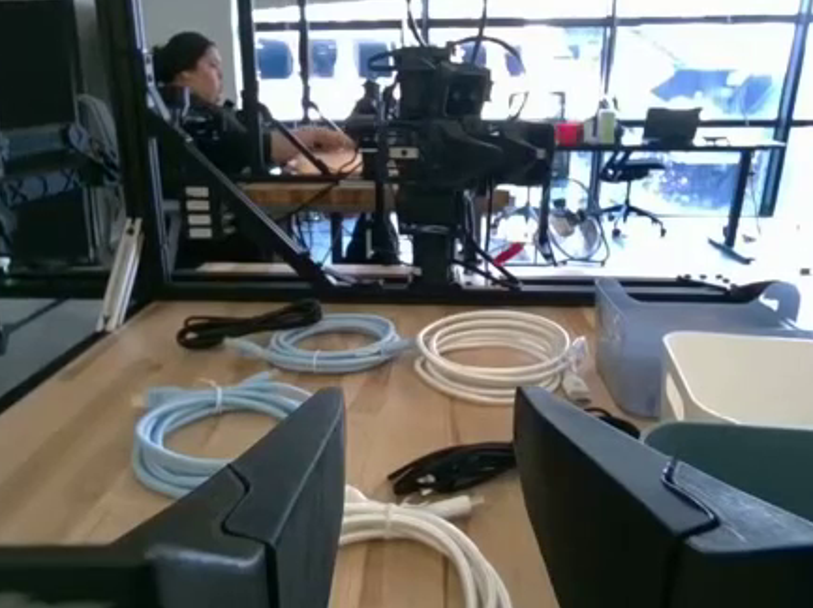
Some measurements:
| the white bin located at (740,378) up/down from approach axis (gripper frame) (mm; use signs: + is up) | -141 |
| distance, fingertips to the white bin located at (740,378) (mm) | 413 |
